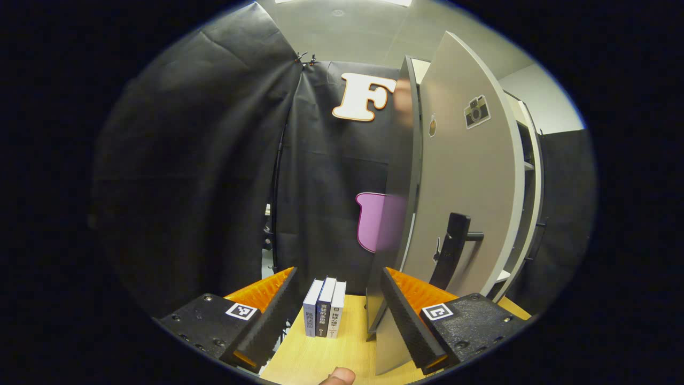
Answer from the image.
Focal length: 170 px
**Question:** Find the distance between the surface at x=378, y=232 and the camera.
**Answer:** 635 millimeters

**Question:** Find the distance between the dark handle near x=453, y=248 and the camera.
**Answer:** 110 millimeters

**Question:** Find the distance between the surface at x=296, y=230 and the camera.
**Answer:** 647 millimeters

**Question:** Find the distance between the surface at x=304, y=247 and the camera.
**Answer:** 669 millimeters

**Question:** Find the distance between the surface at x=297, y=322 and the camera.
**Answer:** 467 millimeters

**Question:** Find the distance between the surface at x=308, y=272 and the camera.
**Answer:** 688 millimeters

